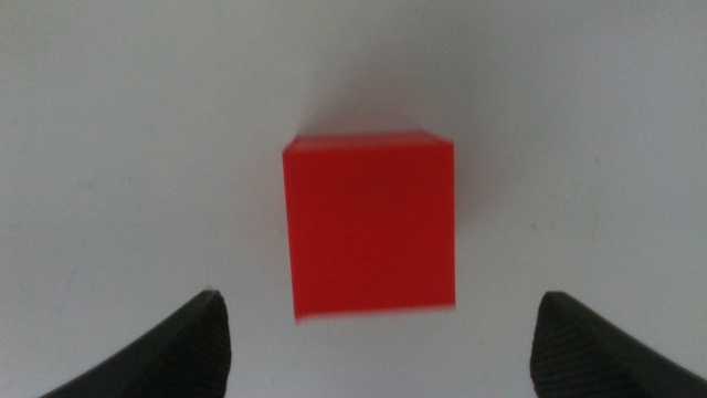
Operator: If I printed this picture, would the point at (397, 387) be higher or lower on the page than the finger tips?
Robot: In the picture, the point at (397, 387) appears lower than the finger tips.
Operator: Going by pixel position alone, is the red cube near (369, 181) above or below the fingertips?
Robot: The red cube near (369, 181) appears above the fingertips in the image.
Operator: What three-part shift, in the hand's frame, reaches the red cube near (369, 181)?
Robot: Looks like 0.2 cm to the left, 2.6 cm up and 3.5 cm forward.
